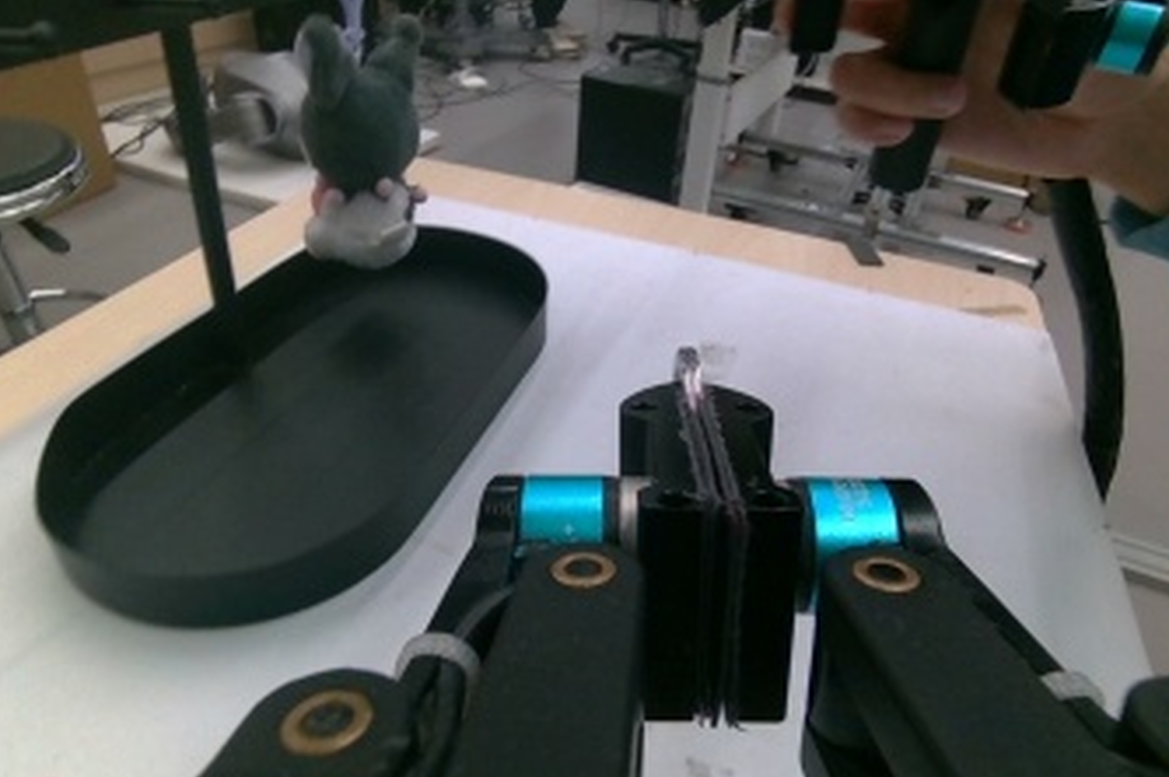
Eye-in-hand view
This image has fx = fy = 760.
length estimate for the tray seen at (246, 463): 280 mm
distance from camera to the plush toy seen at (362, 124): 386 mm
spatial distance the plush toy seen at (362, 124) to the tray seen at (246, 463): 180 mm
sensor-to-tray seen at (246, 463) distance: 344 mm
